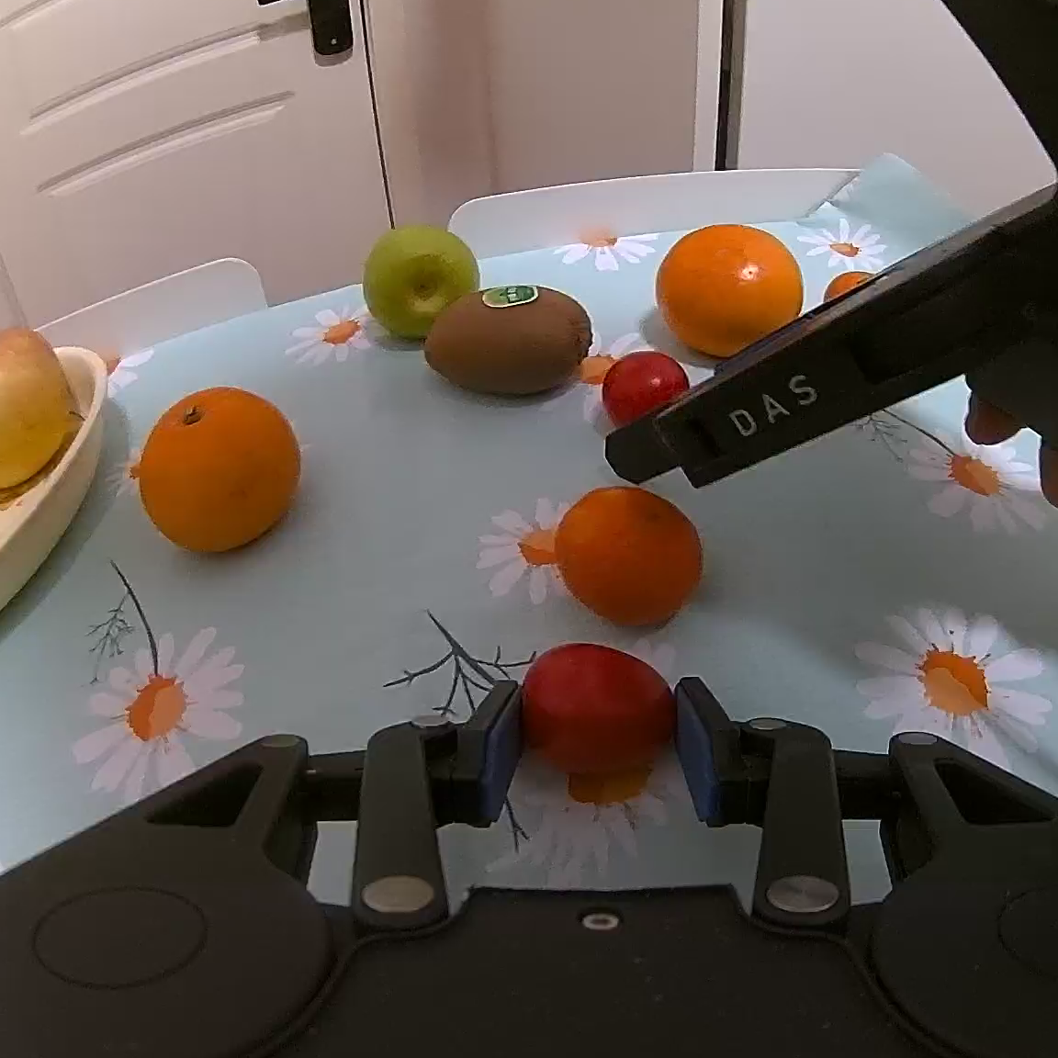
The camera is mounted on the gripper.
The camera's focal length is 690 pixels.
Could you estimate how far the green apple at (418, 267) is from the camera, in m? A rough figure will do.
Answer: 0.27
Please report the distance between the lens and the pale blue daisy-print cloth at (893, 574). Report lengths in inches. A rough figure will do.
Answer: 8
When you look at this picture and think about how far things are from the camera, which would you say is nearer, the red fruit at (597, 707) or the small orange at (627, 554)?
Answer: red fruit
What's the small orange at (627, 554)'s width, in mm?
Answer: 38
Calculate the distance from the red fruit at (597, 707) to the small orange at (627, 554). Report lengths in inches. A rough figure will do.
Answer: 2
